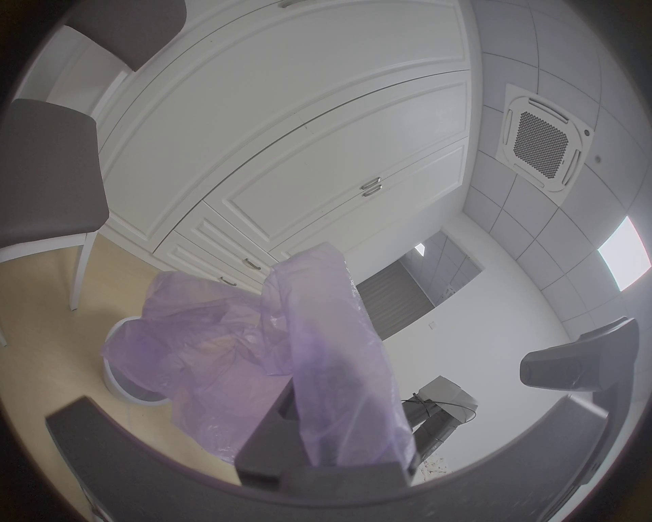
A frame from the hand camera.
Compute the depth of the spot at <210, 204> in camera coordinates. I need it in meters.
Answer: about 0.558 m
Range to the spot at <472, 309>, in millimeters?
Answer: about 1841 mm
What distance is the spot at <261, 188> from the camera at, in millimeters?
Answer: about 604 mm
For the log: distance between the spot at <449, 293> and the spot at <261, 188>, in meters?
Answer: about 5.239 m
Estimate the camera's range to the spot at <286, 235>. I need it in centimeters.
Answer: about 82.5 cm
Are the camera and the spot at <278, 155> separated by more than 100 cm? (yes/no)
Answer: no
